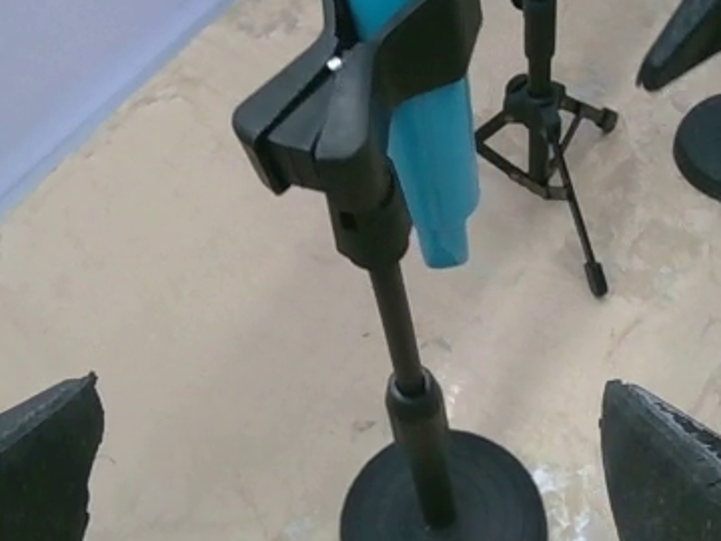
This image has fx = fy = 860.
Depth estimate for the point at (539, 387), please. approximately 507 millimetres
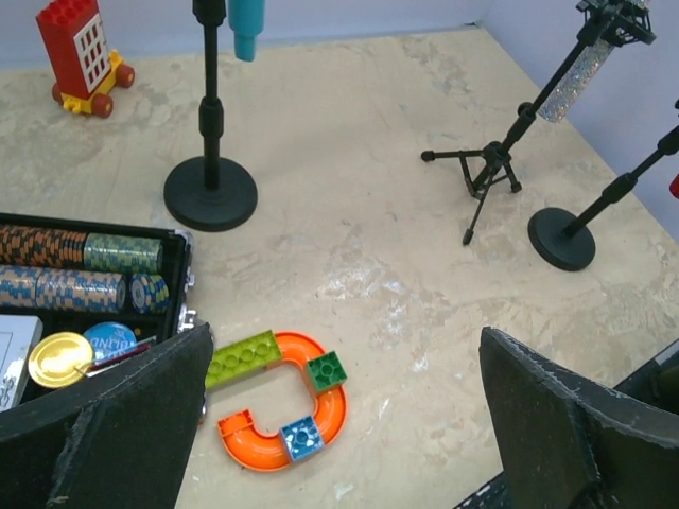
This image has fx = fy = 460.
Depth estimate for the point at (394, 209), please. approximately 634 millimetres
